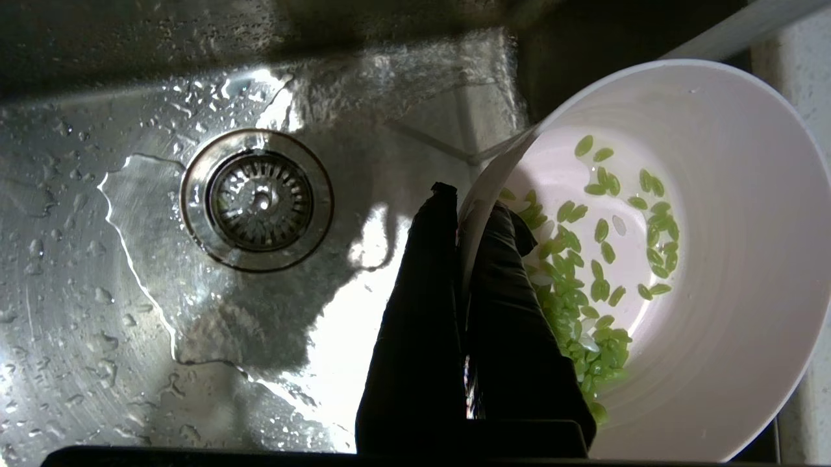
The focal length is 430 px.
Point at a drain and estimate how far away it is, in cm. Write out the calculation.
Position in the image: (258, 205)
Endpoints: (181, 200), (332, 200)
Size in the image = 332 − 181 = 151 px
Physical size ≈ 11.9 cm
Depth = focal length × physical size ÷ size in the image = 430 × 11.9 ÷ 151 = 33.9 cm
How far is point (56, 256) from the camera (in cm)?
32.2
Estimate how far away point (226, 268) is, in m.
0.352
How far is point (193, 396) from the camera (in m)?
0.359
